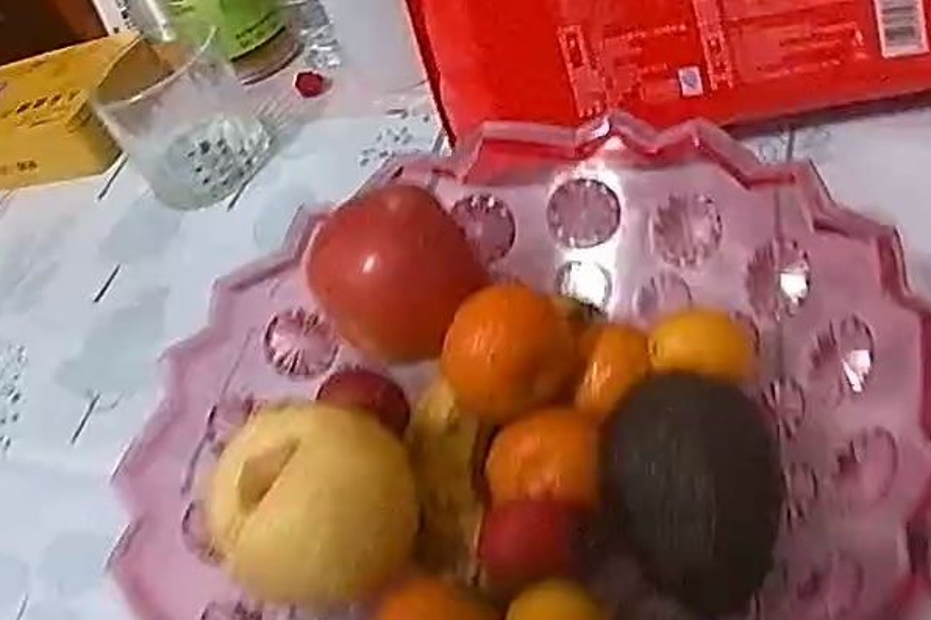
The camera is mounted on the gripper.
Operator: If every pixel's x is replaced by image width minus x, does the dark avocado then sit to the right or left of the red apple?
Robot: left
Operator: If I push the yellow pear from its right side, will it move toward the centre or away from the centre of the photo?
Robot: away from the centre
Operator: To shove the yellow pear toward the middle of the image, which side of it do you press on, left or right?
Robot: left
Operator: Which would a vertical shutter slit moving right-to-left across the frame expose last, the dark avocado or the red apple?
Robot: the red apple
